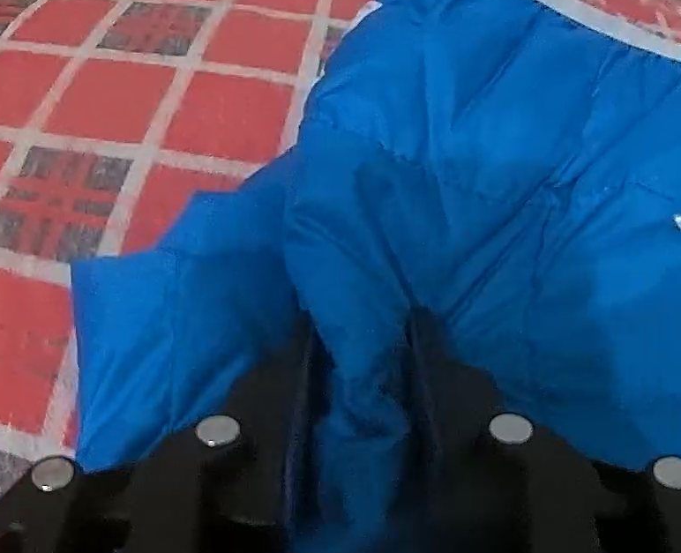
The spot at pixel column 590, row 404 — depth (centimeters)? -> 13.0 cm.
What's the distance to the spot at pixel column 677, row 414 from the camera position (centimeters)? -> 12.7 cm.
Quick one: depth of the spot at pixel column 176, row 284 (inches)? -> 4.7 in.
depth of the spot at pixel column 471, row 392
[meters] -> 0.094 m.
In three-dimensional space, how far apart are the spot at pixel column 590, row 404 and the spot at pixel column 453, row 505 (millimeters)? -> 77 mm.
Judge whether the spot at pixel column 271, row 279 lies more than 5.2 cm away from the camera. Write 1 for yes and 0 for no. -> 1
